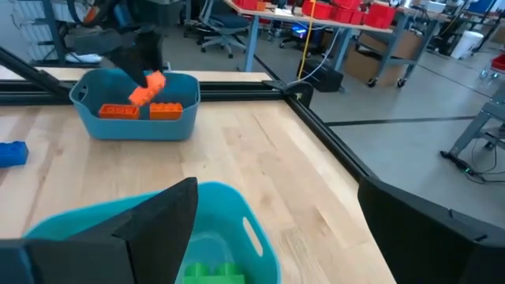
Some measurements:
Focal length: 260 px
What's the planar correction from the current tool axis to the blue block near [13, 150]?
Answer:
The gripper should go 355 millimeters to the left and 80 millimeters down.
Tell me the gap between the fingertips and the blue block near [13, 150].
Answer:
Distance is 435 millimeters.
